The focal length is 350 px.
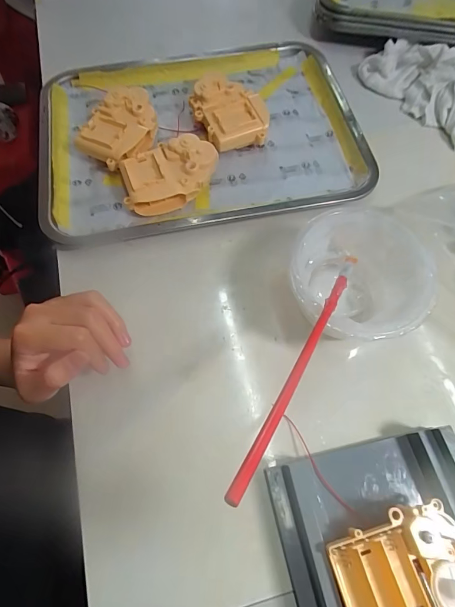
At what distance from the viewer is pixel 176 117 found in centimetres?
43.1

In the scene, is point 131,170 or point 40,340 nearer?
point 40,340

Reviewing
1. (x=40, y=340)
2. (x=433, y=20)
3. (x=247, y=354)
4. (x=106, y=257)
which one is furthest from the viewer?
(x=433, y=20)

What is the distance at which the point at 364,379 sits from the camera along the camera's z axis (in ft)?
1.001

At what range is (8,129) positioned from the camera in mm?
807

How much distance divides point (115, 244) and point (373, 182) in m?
0.273

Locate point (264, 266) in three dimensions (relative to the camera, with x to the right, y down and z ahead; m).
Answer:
(0.035, -0.036, 0.338)

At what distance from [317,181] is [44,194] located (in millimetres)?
289

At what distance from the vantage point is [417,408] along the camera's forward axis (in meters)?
0.289

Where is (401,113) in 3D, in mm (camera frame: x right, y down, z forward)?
(215, -234, 434)

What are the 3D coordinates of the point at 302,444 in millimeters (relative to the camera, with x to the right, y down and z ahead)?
(60, 113, 275)

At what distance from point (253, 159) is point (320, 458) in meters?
0.318

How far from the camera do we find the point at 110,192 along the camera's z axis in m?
0.378

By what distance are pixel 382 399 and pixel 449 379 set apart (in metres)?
0.060

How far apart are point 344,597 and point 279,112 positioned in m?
0.469

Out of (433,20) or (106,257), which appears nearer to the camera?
(106,257)

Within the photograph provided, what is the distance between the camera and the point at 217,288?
1.118ft

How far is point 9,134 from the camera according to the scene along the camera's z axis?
2.667 feet

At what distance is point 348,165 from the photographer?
39.2 cm

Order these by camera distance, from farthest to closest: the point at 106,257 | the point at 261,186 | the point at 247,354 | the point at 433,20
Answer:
the point at 433,20 > the point at 261,186 > the point at 106,257 > the point at 247,354

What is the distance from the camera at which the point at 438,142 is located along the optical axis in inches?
16.14

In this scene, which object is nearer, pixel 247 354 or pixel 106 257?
pixel 247 354

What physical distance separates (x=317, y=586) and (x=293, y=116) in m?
0.457
